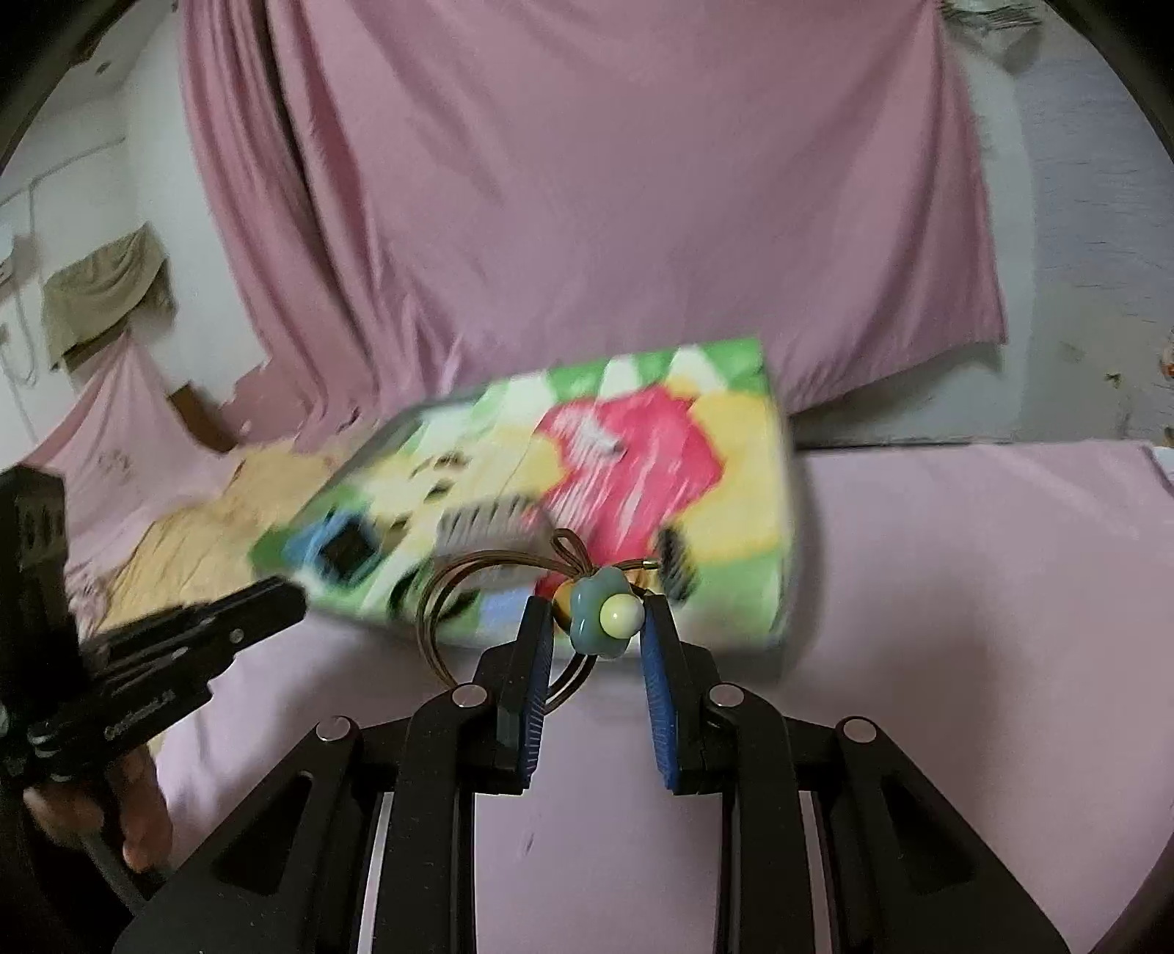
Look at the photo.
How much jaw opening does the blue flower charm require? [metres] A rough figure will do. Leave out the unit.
0.02
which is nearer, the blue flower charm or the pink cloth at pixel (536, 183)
blue flower charm
